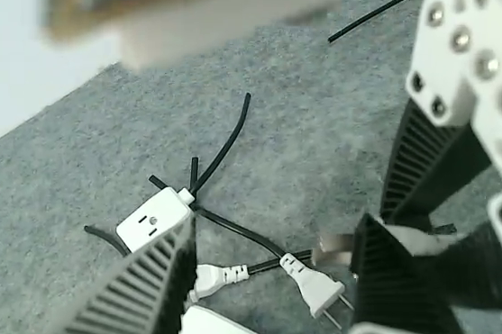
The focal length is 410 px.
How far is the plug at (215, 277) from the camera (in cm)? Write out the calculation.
True size ~ 1.6 cm
Endpoints: (210, 265), (220, 288)
Apparent size = sqrt((220 - 210)**2 + (288 - 265)**2) = 25 px
Distance from the camera = focal length * true size / apparent size = 410 * 1.6 / 25 = 26.2 cm
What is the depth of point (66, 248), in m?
0.32
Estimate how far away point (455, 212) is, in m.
0.25
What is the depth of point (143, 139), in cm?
38.2
